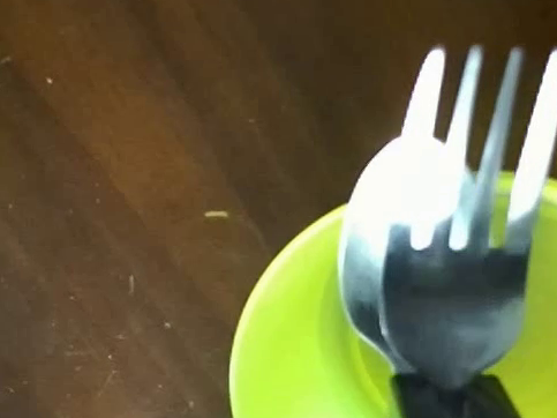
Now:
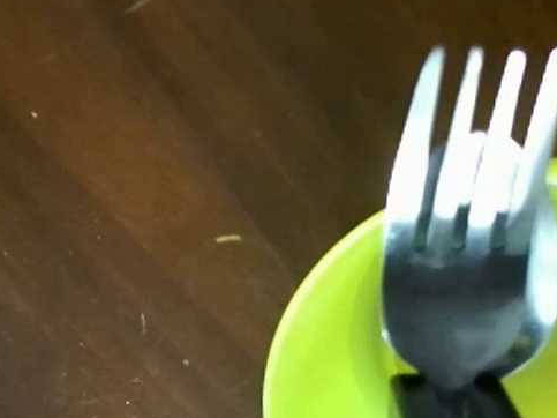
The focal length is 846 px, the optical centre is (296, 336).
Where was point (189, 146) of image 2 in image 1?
[188, 125]
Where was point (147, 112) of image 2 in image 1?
[152, 90]
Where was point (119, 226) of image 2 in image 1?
[117, 192]
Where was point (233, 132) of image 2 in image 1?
[229, 116]
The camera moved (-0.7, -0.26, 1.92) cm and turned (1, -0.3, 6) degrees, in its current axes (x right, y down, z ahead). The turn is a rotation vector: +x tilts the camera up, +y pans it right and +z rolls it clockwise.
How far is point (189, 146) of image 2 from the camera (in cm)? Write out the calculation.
Same point in image 1: (188, 125)
Lens distortion: small
Without the rotation = (188, 125) rotated by (-1, 0.3, -6) degrees = (172, 153)
Disparity in x = 172 − 189 = -17 px
Pixels from centre = 172 − 296 = -124 px
Depth = (focal length × move right − pixels from centre × move ahead) ÷ disparity = (846 × (-0.7) − (-124) × 1.92) ÷ (-17) = (-592.2 − (-238.08)) ÷ (-17) = -354.12 ÷ (-17) = 20.8 cm
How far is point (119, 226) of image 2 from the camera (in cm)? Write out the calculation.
Same point in image 1: (117, 192)
Lens distortion: small
Without the rotation = (117, 192) rotated by (-1, 0.3, -6) degrees = (109, 226)
Disparity in x = 109 − 119 = -10 px
Pixels from centre = 109 − 296 = -187 px
Depth = (focal length × move right − pixels from centre × move ahead) ÷ disparity = (846 × (-0.7) − (-187) × 1.92) ÷ (-10) = (-592.2 − (-359.04)) ÷ (-10) = -233.16 ÷ (-10) = 23.3 cm
